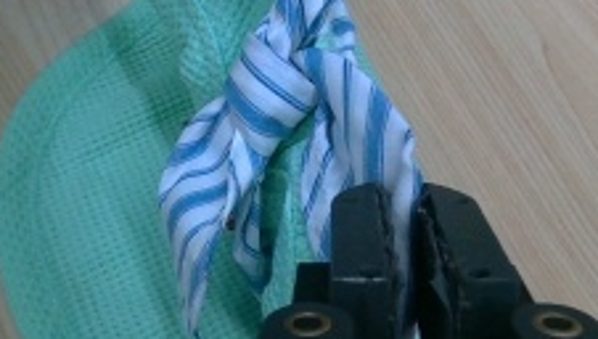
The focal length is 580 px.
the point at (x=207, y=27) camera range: 13.5 cm
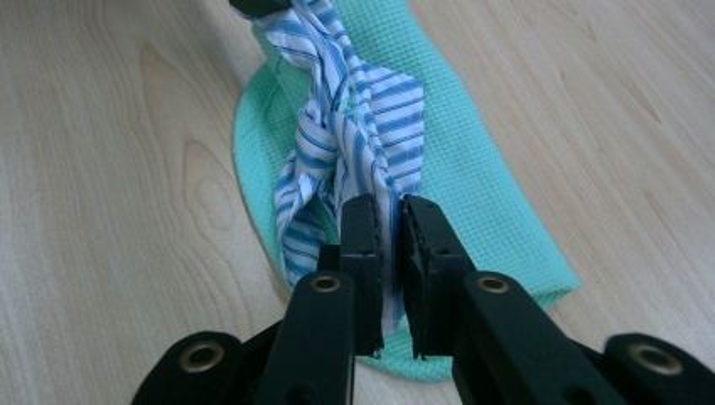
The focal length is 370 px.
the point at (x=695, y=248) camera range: 20.6 cm
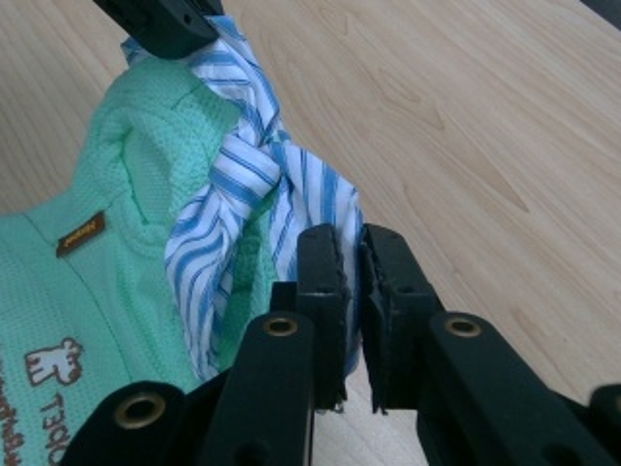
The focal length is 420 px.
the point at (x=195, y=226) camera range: 10.4 cm
